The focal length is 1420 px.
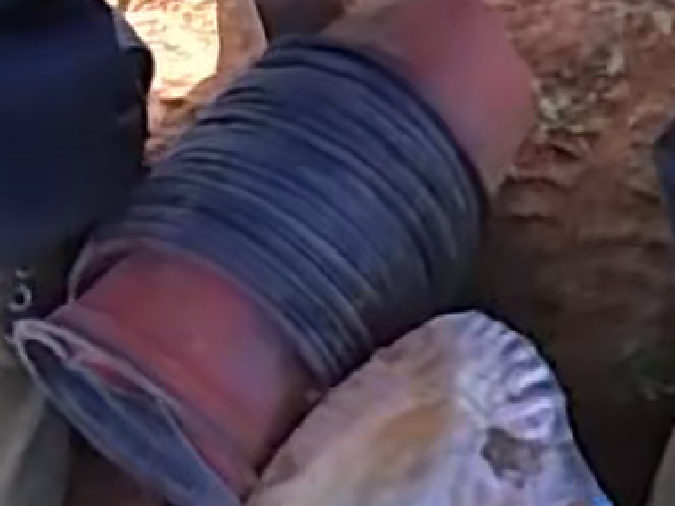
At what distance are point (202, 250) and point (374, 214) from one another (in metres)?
0.056

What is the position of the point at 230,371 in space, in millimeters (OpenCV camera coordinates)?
(-30, 33, 400)

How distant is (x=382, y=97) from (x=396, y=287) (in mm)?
60

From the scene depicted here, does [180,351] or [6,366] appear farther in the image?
[6,366]

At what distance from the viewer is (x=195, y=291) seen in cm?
40.5

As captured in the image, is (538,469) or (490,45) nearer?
(538,469)

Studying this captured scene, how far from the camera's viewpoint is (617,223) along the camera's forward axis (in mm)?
514

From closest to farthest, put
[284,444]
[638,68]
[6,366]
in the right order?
[284,444] < [6,366] < [638,68]

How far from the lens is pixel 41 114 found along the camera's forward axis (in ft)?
1.245

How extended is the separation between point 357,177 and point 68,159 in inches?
3.41

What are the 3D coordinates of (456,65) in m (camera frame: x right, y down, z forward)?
(0.040, -0.062, 0.472)

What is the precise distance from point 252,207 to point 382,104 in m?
0.058

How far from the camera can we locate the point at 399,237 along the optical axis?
1.400 feet

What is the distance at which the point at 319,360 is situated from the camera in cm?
40.0

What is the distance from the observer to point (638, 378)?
0.476 meters

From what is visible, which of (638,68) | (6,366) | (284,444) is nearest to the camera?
(284,444)

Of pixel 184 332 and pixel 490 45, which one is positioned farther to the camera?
pixel 490 45

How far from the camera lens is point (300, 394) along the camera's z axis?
0.402 meters

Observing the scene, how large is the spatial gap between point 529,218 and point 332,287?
0.437 ft

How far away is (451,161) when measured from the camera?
0.442 metres

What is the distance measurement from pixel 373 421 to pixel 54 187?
0.109m

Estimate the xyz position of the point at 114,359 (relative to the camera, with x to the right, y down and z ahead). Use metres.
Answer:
(-0.061, 0.029, 0.388)

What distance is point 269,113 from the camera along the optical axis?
43.2 cm
